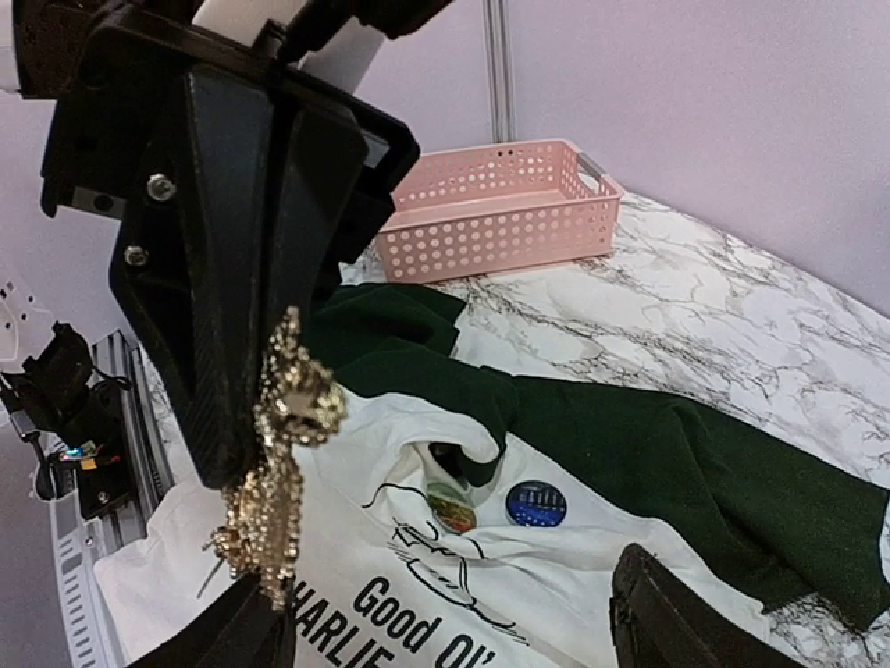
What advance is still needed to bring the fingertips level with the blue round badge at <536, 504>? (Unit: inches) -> Roughly 7 in.
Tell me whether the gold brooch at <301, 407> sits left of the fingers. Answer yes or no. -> Yes.
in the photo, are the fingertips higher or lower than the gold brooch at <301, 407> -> Lower.
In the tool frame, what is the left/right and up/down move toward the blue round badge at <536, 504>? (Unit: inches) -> Right 2 in / down 6 in.
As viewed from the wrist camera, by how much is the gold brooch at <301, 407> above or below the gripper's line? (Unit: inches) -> Up 2 in.
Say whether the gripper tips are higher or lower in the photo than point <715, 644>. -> Higher.
